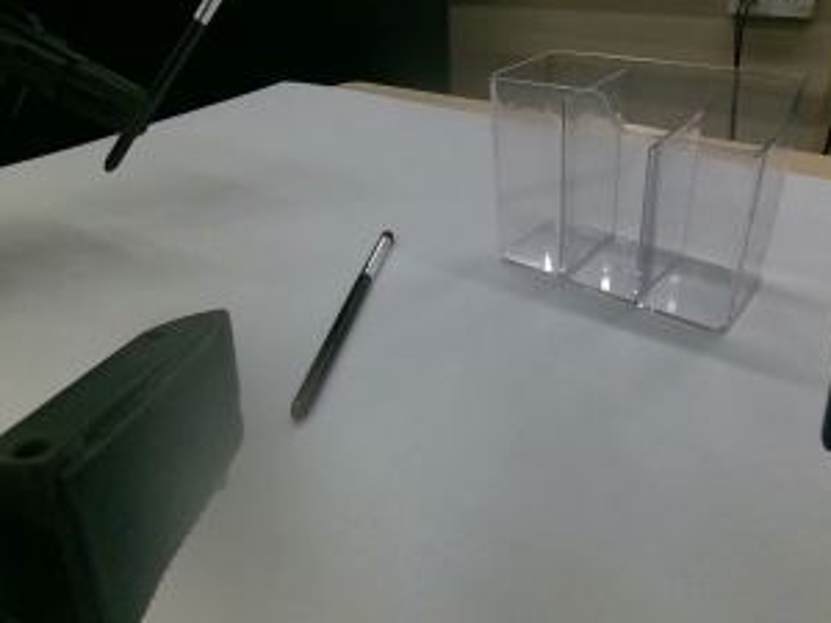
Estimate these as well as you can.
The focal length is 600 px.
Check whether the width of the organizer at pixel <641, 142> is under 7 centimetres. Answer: no
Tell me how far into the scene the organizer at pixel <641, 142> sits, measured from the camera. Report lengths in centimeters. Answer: around 24.9 centimetres
